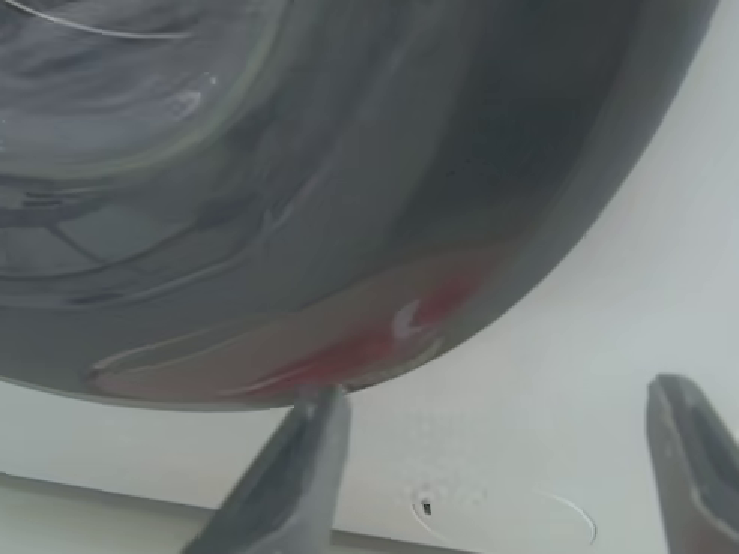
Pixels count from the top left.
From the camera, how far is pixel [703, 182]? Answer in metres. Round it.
0.21 m.
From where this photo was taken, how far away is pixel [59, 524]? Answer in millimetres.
530 mm.
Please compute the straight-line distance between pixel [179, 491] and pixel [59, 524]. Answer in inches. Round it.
4 in.
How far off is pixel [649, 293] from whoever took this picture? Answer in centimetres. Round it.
26 cm.
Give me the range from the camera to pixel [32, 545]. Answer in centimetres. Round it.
52 cm.
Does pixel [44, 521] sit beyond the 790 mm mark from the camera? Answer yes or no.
No.
